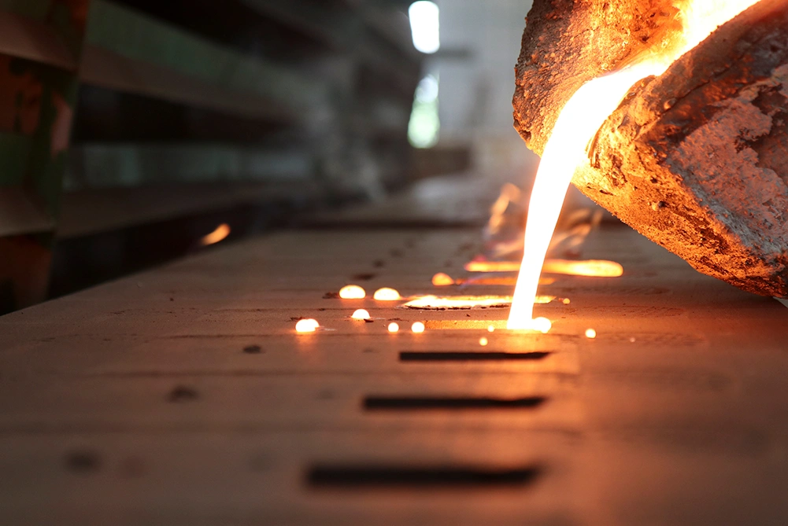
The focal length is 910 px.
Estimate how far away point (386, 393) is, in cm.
61.8
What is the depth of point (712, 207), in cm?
71.1
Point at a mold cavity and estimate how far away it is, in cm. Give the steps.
Location: (419, 476)
Endpoints: (306, 477), (540, 472)
Apparent size = √((540 - 306)² + (477 - 472)²) = 234 px
Real size ≈ 14.0 cm
Depth = focal length × real size / apparent size = 910 × 14.0 / 234 = 54.4 cm
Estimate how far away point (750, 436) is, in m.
0.57
